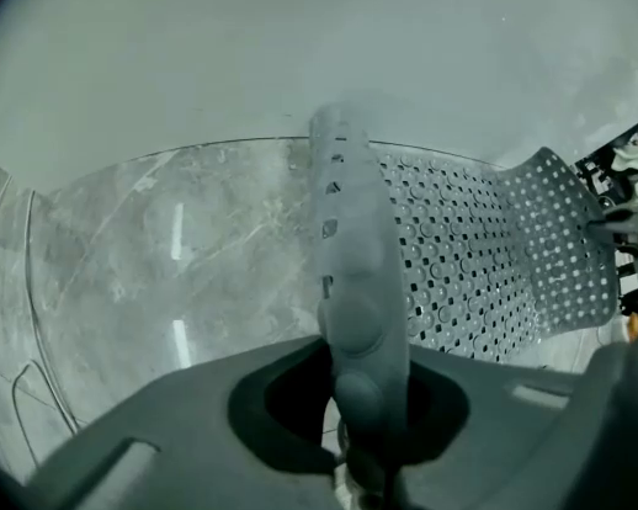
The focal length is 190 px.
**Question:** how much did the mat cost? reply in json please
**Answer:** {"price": null, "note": "can't tell from the photo"}

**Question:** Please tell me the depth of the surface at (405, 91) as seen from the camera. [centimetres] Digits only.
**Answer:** 15.9

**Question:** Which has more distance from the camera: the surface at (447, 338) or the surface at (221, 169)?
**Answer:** surface at (221, 169)

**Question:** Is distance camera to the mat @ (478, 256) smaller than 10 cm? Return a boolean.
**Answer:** false

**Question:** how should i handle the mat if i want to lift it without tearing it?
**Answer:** grip it firmly by the edge and lift it slowly, letting it bend freely instead of yanking it.

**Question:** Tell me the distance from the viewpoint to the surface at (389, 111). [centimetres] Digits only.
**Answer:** 18.9

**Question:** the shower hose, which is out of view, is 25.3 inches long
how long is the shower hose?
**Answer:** the shower hose is 25.3 inches long.

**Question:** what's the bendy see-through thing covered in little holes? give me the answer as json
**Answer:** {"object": "bath mat"}

